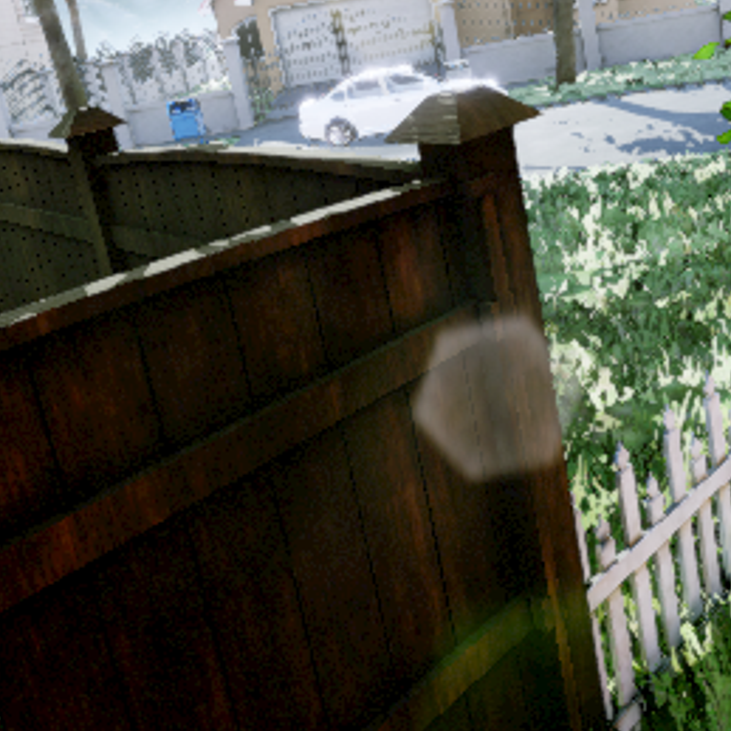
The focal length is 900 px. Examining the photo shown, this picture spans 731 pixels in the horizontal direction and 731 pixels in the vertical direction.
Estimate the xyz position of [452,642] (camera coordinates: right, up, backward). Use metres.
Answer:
(0.28, -0.81, -3.00)

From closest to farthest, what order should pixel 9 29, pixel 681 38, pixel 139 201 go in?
pixel 139 201, pixel 681 38, pixel 9 29

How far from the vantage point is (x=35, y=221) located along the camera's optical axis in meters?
5.86

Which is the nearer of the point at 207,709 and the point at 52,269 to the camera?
the point at 207,709

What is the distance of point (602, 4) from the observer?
29.4 meters

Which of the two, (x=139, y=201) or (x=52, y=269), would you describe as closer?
(x=139, y=201)

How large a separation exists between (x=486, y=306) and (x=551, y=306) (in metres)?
5.28

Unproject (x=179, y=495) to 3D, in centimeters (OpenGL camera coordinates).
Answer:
(-42, -28, -225)

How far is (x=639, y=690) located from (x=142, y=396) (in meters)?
2.47

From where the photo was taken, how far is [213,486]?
2.30m

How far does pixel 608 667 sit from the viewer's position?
410cm

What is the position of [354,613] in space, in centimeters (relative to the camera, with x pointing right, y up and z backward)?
(-2, -65, -272)

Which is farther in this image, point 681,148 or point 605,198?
point 681,148

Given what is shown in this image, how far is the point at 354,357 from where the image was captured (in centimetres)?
253

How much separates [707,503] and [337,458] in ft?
6.61

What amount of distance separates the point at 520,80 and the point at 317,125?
715cm

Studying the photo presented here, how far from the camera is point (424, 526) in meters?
2.83

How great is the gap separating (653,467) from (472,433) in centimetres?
280

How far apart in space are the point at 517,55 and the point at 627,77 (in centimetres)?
394

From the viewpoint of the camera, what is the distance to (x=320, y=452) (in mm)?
2527

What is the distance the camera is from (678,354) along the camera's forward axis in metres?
6.41

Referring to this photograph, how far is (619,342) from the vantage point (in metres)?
6.84

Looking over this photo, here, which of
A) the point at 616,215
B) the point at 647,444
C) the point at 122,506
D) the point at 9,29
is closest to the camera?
the point at 122,506
